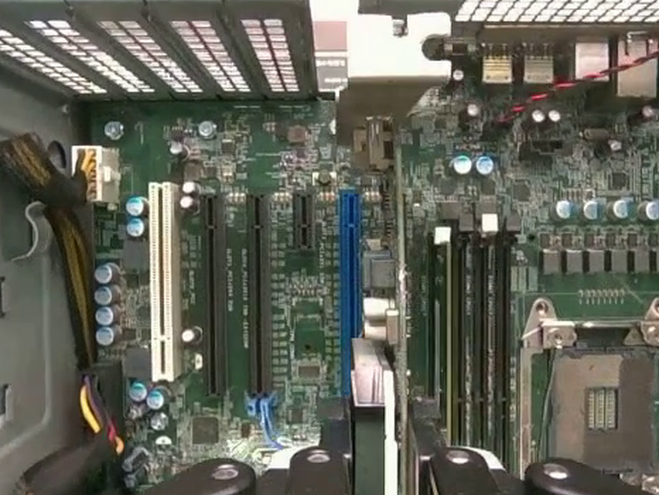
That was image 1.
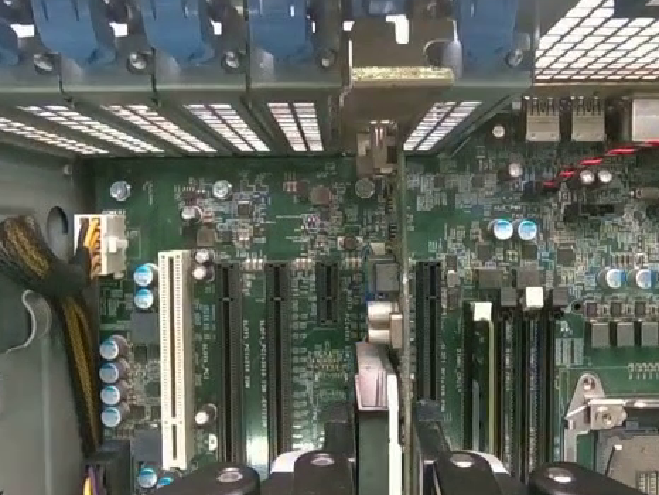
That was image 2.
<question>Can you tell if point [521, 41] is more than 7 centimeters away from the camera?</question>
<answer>Yes</answer>
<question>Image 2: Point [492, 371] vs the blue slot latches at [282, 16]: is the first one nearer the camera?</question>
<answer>No</answer>
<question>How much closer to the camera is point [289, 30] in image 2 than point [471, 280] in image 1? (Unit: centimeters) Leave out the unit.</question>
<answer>14.1</answer>
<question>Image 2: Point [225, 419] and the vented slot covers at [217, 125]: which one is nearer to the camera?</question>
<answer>vented slot covers at [217, 125]</answer>
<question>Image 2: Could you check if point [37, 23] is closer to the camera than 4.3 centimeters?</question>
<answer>No</answer>
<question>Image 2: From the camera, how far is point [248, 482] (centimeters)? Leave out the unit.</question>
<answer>9.8</answer>
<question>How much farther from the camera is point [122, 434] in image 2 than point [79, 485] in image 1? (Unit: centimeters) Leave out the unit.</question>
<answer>3.1</answer>
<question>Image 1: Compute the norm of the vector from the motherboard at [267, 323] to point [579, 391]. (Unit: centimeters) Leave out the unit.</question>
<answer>14.5</answer>
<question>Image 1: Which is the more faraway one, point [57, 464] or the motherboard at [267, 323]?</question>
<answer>motherboard at [267, 323]</answer>
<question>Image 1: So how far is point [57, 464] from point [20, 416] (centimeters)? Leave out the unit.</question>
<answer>2.9</answer>
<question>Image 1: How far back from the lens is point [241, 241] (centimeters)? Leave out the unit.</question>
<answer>25.1</answer>
